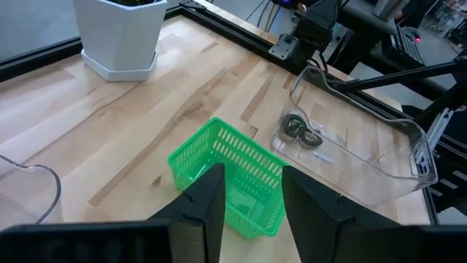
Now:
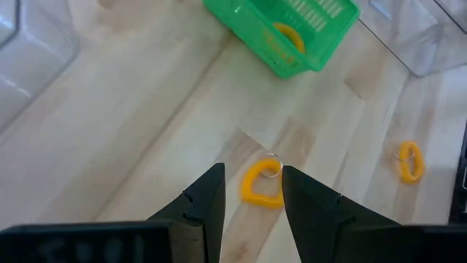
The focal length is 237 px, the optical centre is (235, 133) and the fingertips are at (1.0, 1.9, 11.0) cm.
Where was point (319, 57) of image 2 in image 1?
[271, 224]
